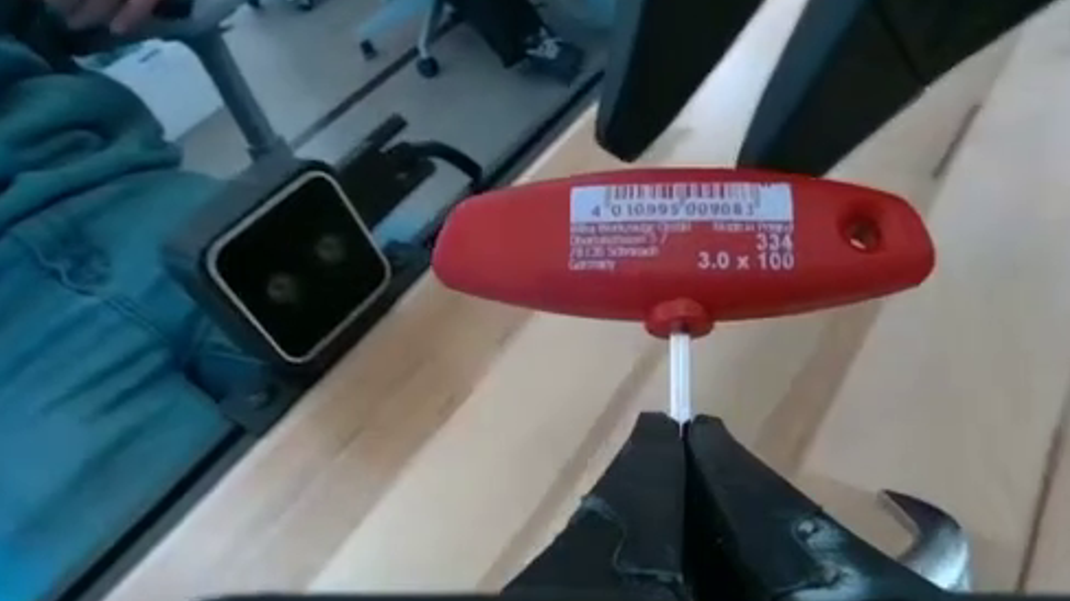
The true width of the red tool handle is 2.5 cm.
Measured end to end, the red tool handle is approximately 7.8 cm.
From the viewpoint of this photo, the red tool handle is 10.7 cm away.
